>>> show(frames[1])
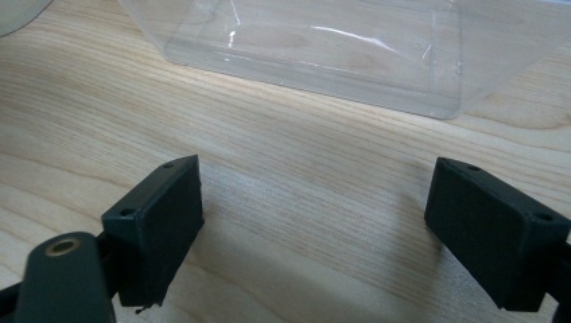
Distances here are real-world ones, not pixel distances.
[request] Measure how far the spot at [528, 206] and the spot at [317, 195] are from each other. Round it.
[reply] Somewhere around 6 cm.
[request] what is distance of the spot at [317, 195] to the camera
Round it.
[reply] Estimated at 11 cm.
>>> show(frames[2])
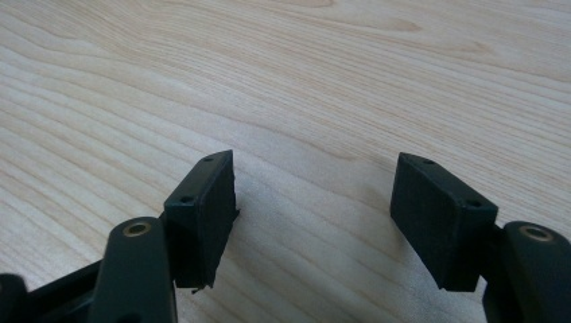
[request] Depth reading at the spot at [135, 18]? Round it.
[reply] It's roughly 16 cm from the lens.
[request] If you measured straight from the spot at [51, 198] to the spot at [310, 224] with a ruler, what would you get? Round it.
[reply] Close to 10 cm.
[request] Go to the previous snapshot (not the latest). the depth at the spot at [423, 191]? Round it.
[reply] Somewhere near 11 cm.
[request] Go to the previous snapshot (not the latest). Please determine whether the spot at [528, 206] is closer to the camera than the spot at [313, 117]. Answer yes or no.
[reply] Yes.
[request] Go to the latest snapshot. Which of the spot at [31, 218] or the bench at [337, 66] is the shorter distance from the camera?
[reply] Going with the spot at [31, 218].
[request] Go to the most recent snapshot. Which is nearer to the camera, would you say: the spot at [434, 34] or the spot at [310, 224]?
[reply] The spot at [310, 224].
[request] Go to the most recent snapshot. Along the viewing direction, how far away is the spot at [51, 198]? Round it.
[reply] Looks like 11 cm.
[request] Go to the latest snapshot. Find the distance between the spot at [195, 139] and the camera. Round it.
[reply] Close to 12 cm.
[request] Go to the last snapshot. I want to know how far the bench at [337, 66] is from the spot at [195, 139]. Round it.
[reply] I'd say 8 cm.
